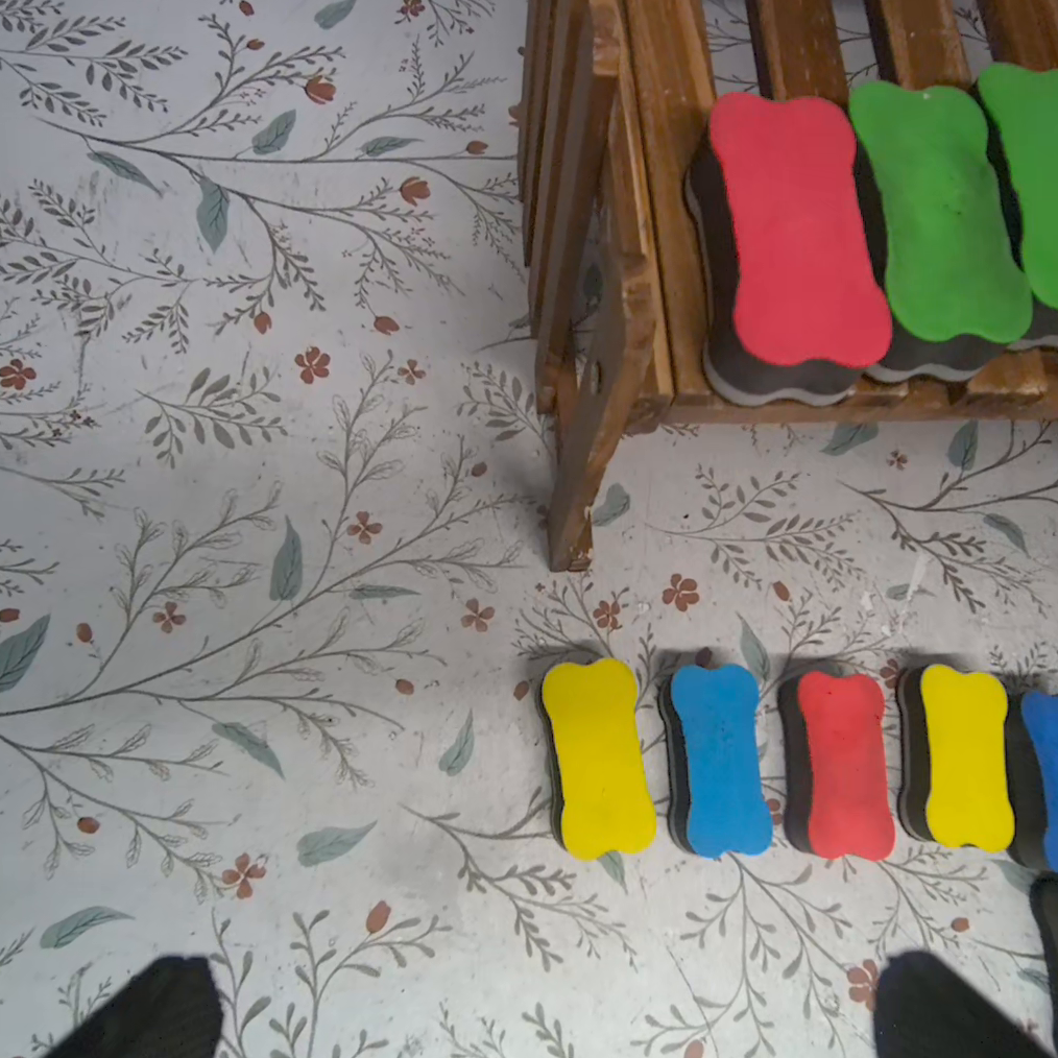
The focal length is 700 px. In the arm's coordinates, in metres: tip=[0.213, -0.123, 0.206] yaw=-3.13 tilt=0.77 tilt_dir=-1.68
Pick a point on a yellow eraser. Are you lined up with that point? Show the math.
Yellow eraser: at (586, 694)
Where the gripper would land if lowered straight down: (479, 875)
Error right in the picture: about 0.042 m
Error up in the picture: about 0.066 m
Picture right, in the arm's axes = (cos(yaw), sin(yaw)) = (cos(-3.13), sin(-3.13)) = (-1.000, -0.012)
Picture up, in the arm's axes = (-sin(yaw), cos(yaw)) = (0.012, -1.000)
Move = error right * picture right + error up * picture up = 0.042 * (-1.000, -0.012) + 0.066 * (0.012, -1.000) = (-0.041, -0.067) m
Target = tip + move = (0.213, -0.123) + (-0.041, -0.067) = (0.172, -0.190) m
Length of the move = sqrt((-0.041)^2 + (-0.067)^2) = 0.079 m
Lined up (within 0.02 m)? 0.079 >= 0.02, so no
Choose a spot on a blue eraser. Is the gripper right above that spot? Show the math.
Blue eraser: at (719, 824)
Where the gripper would land if lowered straight down: (479, 875)
Error right in the picture: about 0.094 m
Error up in the picture: about 0.019 m
Picture right, in the arm's axes = (cos(yaw), sin(yaw)) = (cos(-3.13), sin(-3.13)) = (-1.000, -0.012)
Picture up, in the arm's axes = (-sin(yaw), cos(yaw)) = (0.012, -1.000)
Move = error right * picture right + error up * picture up = 0.094 * (-1.000, -0.012) + 0.019 * (0.012, -1.000) = (-0.094, -0.020) m
Target = tip + move = (0.213, -0.123) + (-0.094, -0.020) = (0.119, -0.143) m
Length of the move = sqrt((-0.094)^2 + (-0.020)^2) = 0.096 m
Lined up (within 0.02 m)? 0.096 >= 0.02, so no
